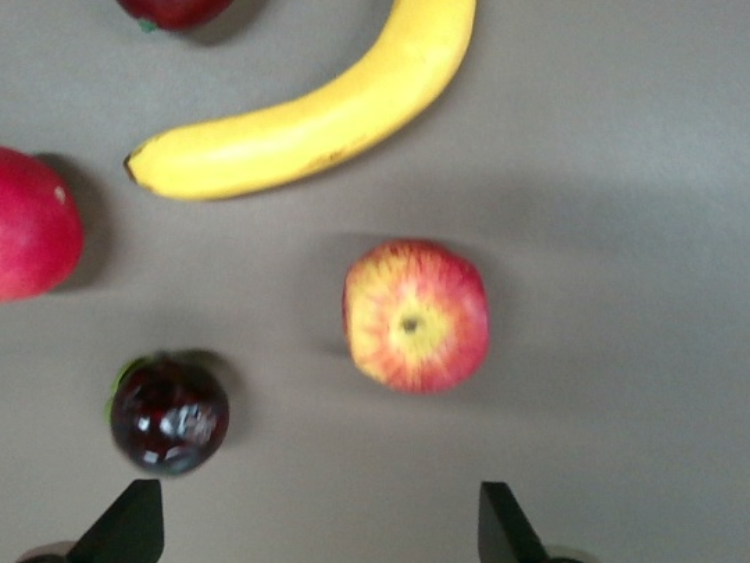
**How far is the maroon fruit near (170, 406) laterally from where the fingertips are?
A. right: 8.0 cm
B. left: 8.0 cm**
B

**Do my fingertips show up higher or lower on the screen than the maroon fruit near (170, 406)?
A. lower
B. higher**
A

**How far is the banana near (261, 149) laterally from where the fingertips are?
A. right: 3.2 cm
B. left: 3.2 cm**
B

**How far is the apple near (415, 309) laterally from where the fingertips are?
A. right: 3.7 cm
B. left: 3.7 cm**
A

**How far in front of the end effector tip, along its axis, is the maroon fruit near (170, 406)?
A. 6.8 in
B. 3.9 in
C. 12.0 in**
B

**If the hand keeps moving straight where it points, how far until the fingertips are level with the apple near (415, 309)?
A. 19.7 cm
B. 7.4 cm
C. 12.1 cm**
B

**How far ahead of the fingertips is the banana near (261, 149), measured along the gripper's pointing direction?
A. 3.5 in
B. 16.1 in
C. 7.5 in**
A

